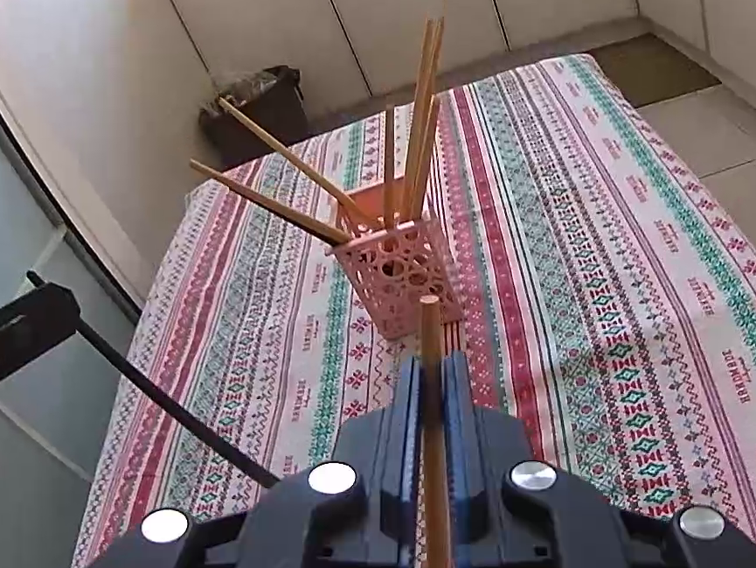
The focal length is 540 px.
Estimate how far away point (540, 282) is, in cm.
42.0
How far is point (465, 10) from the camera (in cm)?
133.7
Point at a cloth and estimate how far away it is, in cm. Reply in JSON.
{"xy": [648, 351], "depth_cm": 33.2}
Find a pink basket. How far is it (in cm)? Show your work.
Location: (400, 264)
Endpoints: (359, 296), (452, 262)
Apparent size = sqrt((452 - 359)^2 + (296 - 262)^2) = 99 px
Real size ≈ 7.4 cm
Depth = focal length * real size / apparent size = 540 * 7.4 / 99 = 40.4 cm
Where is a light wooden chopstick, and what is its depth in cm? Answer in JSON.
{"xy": [303, 220], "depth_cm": 34.2}
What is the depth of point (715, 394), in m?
0.29
